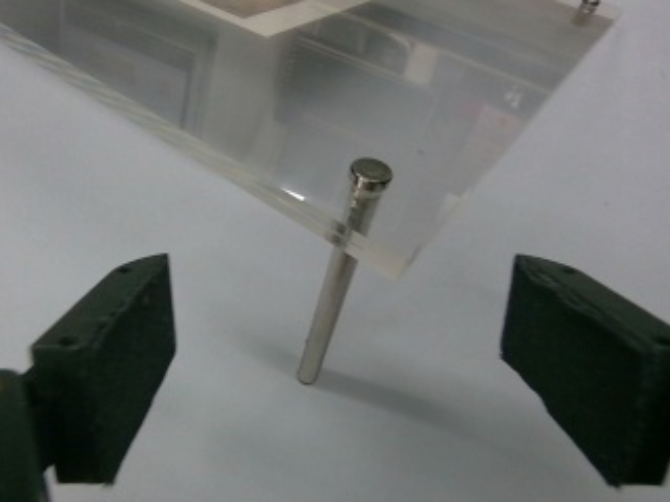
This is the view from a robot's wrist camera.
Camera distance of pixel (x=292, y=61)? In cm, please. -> 21 centimetres
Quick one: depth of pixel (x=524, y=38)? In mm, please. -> 230 millimetres
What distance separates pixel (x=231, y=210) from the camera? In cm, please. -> 16 centimetres
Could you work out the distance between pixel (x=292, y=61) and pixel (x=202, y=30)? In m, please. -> 0.05 metres
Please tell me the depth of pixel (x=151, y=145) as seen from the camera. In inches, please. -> 7 inches
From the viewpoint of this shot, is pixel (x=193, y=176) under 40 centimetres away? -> yes
